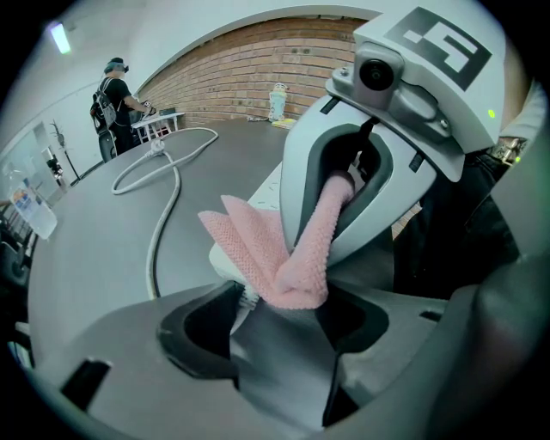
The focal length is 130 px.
The pink cloth at x=259, y=245 sits 10.1 centimetres from the camera.
The camera sees the spot at pixel x=383, y=130 at a depth of 7.0 centimetres.
Straight-line distance, the spot at pixel x=300, y=213 to the pink cloth at x=259, y=245: 4.1 centimetres.
The spot at pixel x=198, y=231 has a depth from the camera of 13.8 centimetres.
Measured point to point, the spot at pixel x=253, y=257 and the spot at pixel x=383, y=130 are 14.2 centimetres apart.
The spot at pixel x=249, y=186 and the spot at pixel x=361, y=228 differ in depth, and the closer of them is the spot at pixel x=361, y=228.
The actual distance between the spot at pixel x=296, y=124 and the spot at pixel x=361, y=228 is close to 9.8 centimetres.
